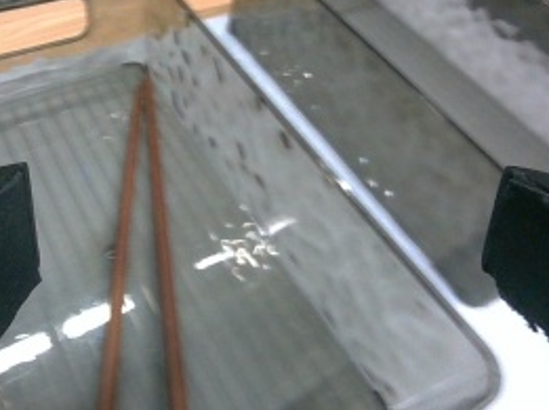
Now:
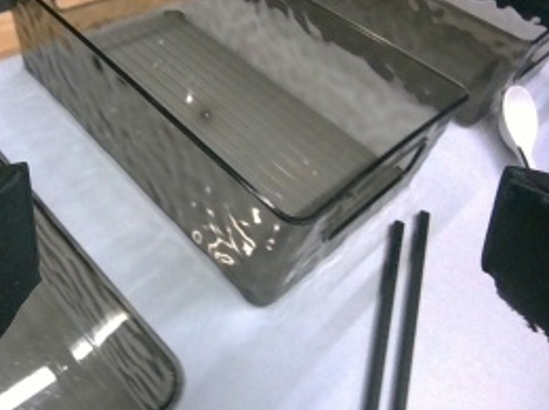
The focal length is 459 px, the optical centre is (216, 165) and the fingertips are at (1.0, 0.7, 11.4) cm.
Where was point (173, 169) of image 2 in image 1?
[409, 158]
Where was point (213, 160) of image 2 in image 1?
[474, 152]
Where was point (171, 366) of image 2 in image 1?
[488, 357]
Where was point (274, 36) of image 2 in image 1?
[487, 34]
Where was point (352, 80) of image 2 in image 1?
out of view
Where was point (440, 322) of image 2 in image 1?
out of view
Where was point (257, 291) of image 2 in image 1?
[472, 289]
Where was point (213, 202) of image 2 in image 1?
[453, 197]
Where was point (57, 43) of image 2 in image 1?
[290, 9]
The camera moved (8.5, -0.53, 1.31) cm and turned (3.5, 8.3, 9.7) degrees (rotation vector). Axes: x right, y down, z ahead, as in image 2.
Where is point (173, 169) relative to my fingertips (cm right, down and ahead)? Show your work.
In image 1: (409, 158)
Lens distortion: small
With the camera's turn undone = (409, 158) rotated by (-3.5, -8.3, -9.7) degrees = (333, 160)
Disparity in x = 333 - 173 = 160 px
Pixels from centre = 333 - 216 = 117 px
Depth = (focal length * move right - pixels from centre * move ahead) / disparity = (459 * 8.5 - 117 * 1.31) / 160 = (3901.5 - 153.27) / 160 = 3748.23 / 160 = 23.4 cm
Right of the camera = (x - centre x) * depth / focal length = (173 - 216) * 23.4 / 459 = -2.2 cm
Down from the camera = (y - centre y) * depth / focal length = (169 - 165) * 23.4 / 459 = 0.2 cm
From the fingertips = (right, down, depth) - fingertips = (-2.2, 0.2, 23.4) - (1.0, 0.7, 11.4) = (-3.2, -0.5, 12.0) cm
If I closed now, would that point be between the fingertips? no
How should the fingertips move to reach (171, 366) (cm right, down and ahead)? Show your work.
In image 1: (488, 357)
Lens distortion: small
With the camera's turn undone = (488, 357) rotated by (-3.5, -8.3, -9.7) degrees = (438, 333)
Disparity in x = 438 - 171 = 267 px
Pixels from centre = 438 - 216 = 222 px
Depth = (focal length * move right - pixels from centre * move ahead) / disparity = (459 * 8.5 - 222 * 1.31) / 267 = (3901.5 - 290.82) / 267 = 3610.68 / 267 = 13.5 cm
Right of the camera = (x - centre x) * depth / focal length = (171 - 216) * 13.5 / 459 = -1.3 cm
Down from the camera = (y - centre y) * depth / focal length = (366 - 165) * 13.5 / 459 = 5.9 cm
From the fingertips = (right, down, depth) - fingertips = (-1.3, 5.9, 13.5) - (1.0, 0.7, 11.4) = (-2.3, 5.2, 2.1) cm
If I closed now, would that point be between the fingertips? no
